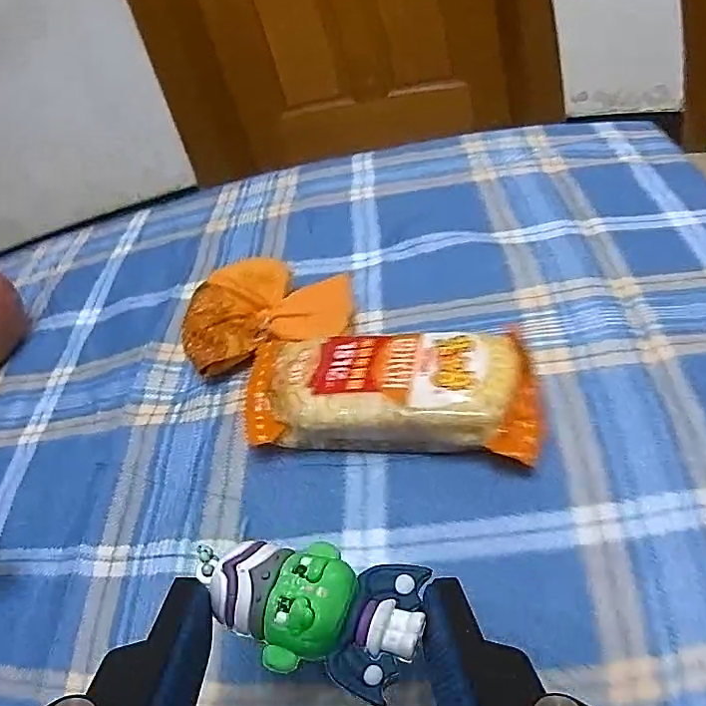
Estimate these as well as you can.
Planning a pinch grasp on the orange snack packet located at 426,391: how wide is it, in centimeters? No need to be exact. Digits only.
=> 4
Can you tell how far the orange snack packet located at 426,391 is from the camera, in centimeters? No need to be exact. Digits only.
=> 18
